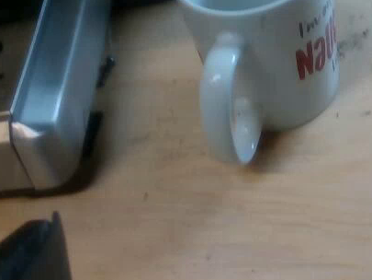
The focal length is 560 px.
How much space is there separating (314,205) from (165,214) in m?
0.085

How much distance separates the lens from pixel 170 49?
1.334 feet

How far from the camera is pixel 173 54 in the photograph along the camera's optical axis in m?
0.402

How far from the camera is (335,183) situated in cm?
30.5

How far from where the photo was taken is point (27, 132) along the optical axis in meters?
0.322

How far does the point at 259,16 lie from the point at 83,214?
161 millimetres

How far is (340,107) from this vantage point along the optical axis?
13.14 inches

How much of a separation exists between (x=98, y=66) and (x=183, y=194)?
0.377ft

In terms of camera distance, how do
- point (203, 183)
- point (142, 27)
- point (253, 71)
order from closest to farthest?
1. point (253, 71)
2. point (203, 183)
3. point (142, 27)

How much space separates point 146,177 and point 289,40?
125 millimetres

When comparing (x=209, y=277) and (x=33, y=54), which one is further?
(x=33, y=54)

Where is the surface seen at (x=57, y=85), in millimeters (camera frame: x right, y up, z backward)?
(-75, 32, -339)

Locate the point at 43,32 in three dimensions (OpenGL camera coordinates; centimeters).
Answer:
(-9.0, 6.9, -36.6)

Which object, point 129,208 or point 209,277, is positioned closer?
point 209,277

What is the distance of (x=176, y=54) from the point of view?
1.317 feet

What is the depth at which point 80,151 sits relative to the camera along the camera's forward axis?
348 millimetres

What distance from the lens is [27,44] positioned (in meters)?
0.359
